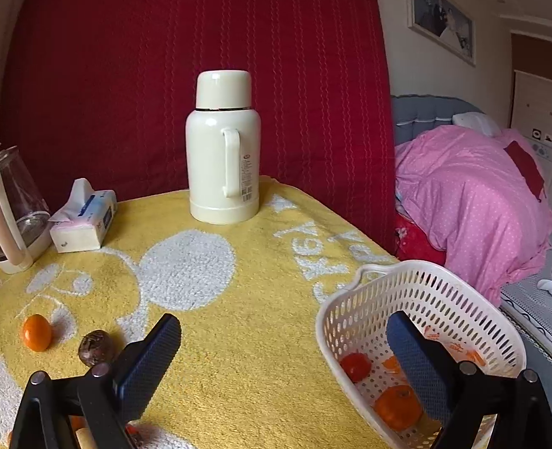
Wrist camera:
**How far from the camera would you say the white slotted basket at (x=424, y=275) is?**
22.6 centimeters.

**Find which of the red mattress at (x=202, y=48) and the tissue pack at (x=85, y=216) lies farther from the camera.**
The red mattress.

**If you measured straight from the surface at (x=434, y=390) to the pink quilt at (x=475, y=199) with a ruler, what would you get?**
108.0 centimeters.

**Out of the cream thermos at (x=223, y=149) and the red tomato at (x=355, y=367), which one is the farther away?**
The cream thermos.

